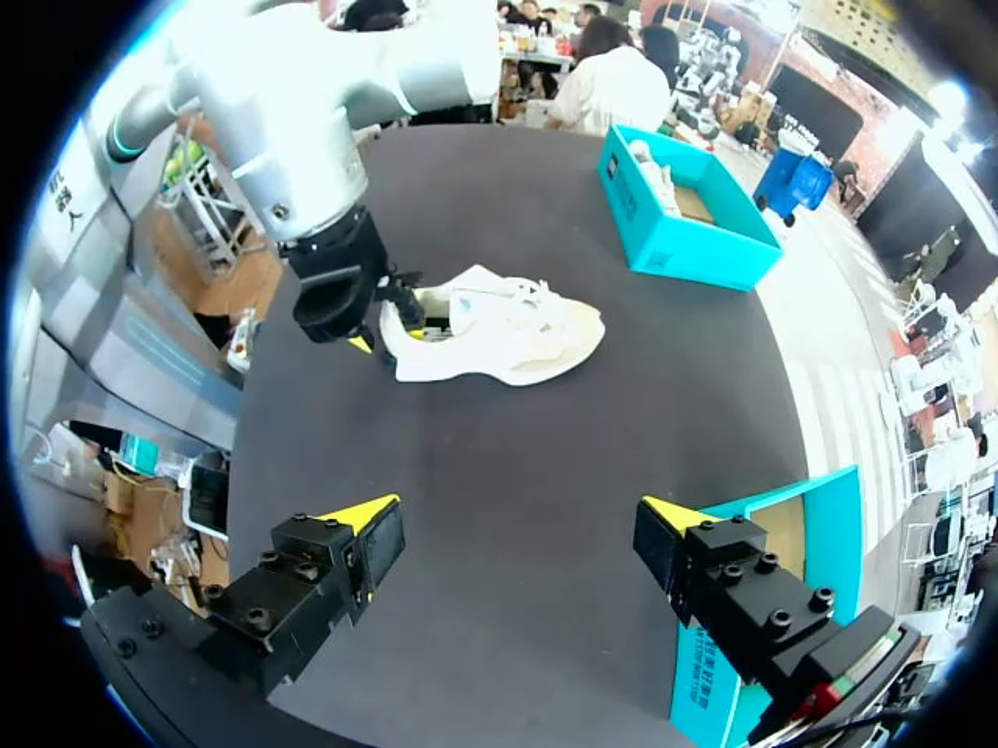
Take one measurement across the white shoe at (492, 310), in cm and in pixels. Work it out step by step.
Real span: about 12.4 cm
Opposite edges: (489, 375), (494, 274)
Apparent span = sqrt((494 - 489)^2 + (375 - 274)^2) = 101 px
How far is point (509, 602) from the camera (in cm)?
32.8
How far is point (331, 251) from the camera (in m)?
0.220
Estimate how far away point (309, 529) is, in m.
0.067
